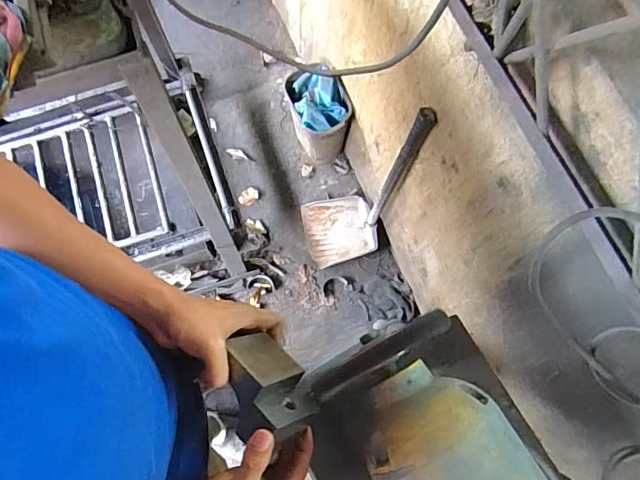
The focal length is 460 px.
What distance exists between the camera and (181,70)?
4.710ft

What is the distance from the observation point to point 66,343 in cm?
25.3

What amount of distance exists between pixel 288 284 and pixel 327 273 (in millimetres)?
124

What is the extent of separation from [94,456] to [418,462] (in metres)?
0.256

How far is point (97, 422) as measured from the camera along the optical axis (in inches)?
10.69

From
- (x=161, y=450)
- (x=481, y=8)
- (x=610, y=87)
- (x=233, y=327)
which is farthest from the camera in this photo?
(x=481, y=8)

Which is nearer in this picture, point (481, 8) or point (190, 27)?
point (481, 8)

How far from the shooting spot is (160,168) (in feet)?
4.853

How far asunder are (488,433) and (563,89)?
427mm

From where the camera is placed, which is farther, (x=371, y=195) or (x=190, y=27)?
(x=190, y=27)

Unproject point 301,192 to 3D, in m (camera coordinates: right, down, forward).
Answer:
(-0.065, -0.156, 1.523)

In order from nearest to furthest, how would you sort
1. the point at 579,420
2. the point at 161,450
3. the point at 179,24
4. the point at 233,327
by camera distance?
the point at 161,450, the point at 233,327, the point at 579,420, the point at 179,24

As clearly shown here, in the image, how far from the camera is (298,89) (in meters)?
1.354

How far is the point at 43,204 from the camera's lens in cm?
38.1

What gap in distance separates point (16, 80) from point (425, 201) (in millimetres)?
828

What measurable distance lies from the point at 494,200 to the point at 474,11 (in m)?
0.312

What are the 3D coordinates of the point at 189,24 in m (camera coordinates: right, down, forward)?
(-0.451, -0.737, 1.564)

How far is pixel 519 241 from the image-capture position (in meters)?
0.789

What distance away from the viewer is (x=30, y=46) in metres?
0.466

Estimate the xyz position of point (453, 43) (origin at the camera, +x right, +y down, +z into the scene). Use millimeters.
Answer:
(213, -317, 777)

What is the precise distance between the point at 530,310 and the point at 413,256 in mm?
474

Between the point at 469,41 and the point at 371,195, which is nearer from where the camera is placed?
the point at 469,41

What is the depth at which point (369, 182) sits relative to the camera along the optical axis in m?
1.411
